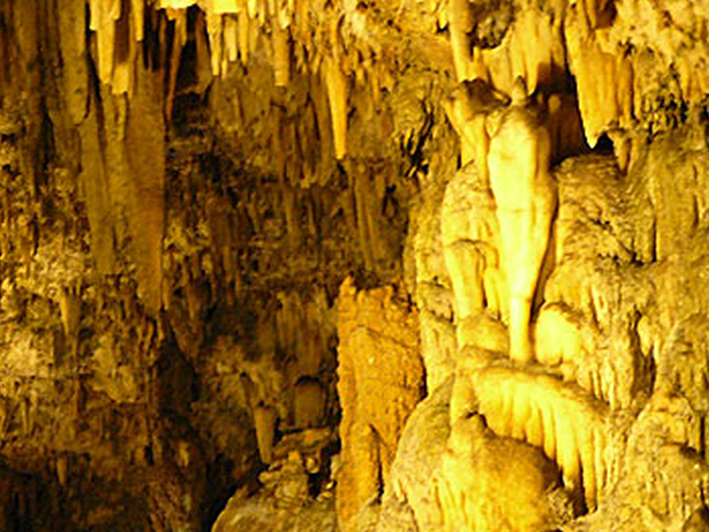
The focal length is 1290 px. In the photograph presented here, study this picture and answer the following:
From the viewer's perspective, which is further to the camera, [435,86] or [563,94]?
[435,86]

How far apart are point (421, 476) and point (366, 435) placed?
59.3 inches

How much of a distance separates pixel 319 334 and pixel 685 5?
6.45 metres

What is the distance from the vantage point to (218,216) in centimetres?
1044

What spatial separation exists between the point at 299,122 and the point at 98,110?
149 cm

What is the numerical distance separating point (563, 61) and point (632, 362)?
5.28ft

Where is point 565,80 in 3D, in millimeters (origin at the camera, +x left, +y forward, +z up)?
(-1063, 6651, 942)

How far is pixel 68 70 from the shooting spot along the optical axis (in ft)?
29.5

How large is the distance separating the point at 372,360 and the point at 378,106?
1.67 meters

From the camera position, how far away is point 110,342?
11.3m

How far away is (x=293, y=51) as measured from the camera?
25.5 ft

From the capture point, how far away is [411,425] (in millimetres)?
7409

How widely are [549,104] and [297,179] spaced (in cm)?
354

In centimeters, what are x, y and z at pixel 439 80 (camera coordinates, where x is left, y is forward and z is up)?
(-50, 766, 109)

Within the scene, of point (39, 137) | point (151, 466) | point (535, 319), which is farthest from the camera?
point (151, 466)

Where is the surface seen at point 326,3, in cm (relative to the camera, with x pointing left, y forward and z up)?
(14, 631, 129)

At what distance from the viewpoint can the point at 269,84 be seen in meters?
9.14

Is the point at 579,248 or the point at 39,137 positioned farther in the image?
the point at 39,137

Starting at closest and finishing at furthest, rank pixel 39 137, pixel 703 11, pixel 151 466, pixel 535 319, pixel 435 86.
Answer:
pixel 703 11, pixel 535 319, pixel 435 86, pixel 39 137, pixel 151 466

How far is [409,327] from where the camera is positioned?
8.38 m

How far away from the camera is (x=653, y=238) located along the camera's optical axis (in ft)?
19.6

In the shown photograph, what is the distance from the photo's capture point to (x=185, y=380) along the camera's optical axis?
11792 mm

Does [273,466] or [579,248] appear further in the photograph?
[273,466]
